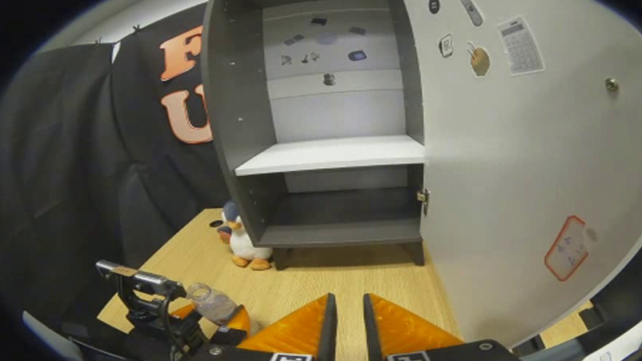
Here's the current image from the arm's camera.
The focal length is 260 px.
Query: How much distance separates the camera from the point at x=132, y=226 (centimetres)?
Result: 91.7 centimetres
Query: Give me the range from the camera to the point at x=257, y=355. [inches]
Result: 2.6 inches
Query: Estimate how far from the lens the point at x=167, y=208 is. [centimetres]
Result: 93.4 centimetres
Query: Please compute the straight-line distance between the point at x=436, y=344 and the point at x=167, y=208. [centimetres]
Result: 110.7 centimetres
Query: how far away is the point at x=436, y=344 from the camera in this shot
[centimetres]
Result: 7.3 centimetres
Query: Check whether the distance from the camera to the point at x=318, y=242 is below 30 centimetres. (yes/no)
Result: no
